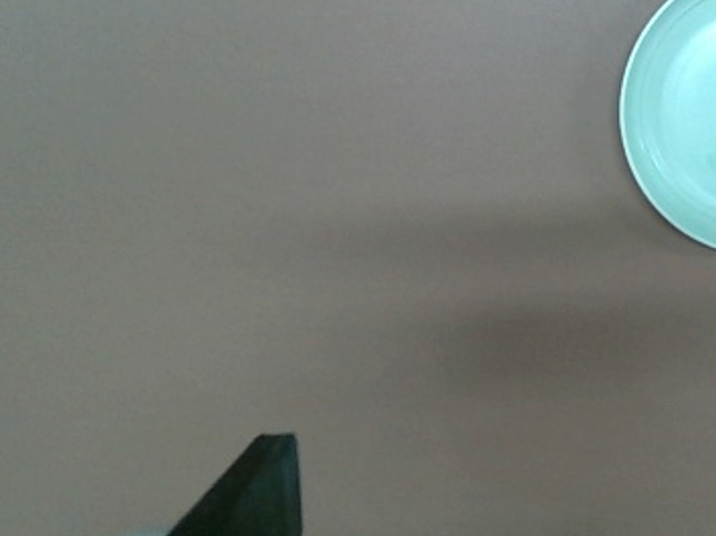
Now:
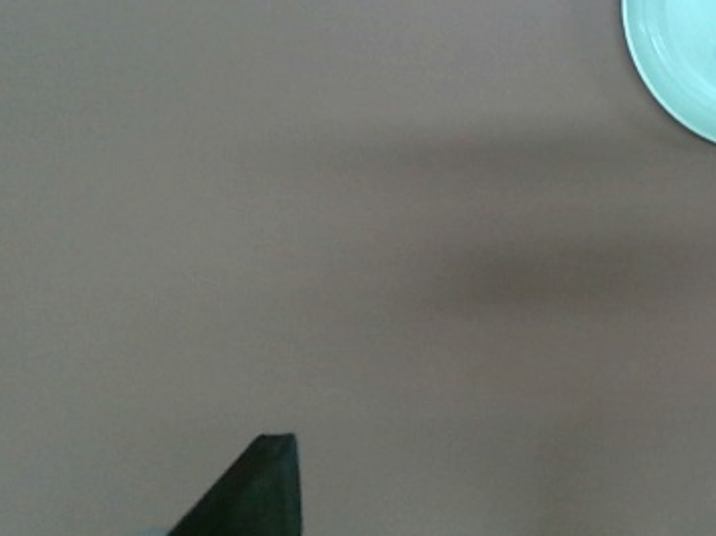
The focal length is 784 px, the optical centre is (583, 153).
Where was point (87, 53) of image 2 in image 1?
[111, 160]
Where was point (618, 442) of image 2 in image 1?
out of view
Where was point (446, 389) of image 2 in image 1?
[447, 492]
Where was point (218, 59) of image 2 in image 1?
[236, 166]
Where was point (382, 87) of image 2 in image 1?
[391, 193]
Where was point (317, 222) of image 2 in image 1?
[324, 324]
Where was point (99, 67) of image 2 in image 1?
[122, 174]
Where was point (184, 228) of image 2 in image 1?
[194, 329]
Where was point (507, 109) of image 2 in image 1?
[510, 214]
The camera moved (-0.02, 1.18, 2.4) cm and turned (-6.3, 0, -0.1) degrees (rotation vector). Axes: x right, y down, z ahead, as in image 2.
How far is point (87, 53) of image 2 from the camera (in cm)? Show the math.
Match in image 1: (111, 160)
Lens distortion: small
Corrected for the turn = (111, 160) rotated by (6.3, 0, 0.1) degrees = (109, 73)
Disparity in x = 109 − 87 = 22 px
Pixels from centre = 109 − 583 = -474 px
Depth = (focal length × move right − pixels from centre × move ahead) ÷ disparity = (784 × (-0.02) − (-474) × 2.4) ÷ 22 = (-15.68 − (-1137.6)) ÷ 22 = 1121.92 ÷ 22 = 51.0 cm
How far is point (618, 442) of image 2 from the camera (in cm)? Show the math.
Match in image 1: out of view, so can't triangulate
Estimated depth ≈ 58.4 cm
